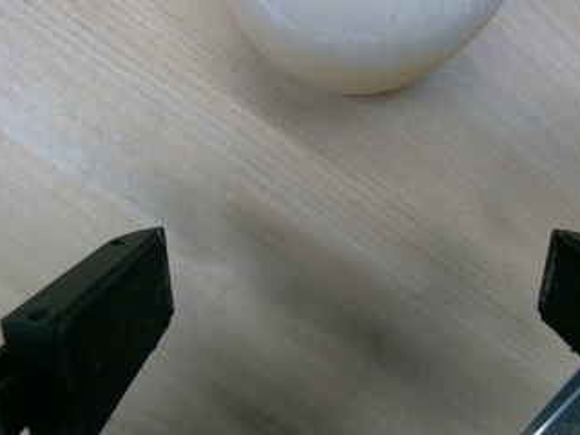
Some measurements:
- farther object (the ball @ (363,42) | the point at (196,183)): The point at (196,183).
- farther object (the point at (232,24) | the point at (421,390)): The point at (421,390).
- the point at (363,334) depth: 0.130 m.
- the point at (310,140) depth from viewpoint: 0.117 m.
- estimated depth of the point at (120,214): 0.125 m.
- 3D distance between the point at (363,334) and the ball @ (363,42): 0.093 m.
